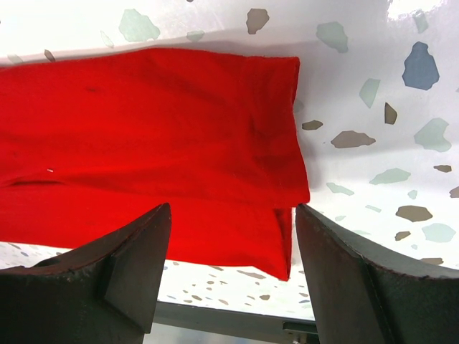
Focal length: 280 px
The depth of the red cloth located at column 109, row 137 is 18 cm.
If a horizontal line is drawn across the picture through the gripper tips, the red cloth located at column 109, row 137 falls above it.
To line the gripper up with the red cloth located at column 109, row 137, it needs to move 8 cm left.
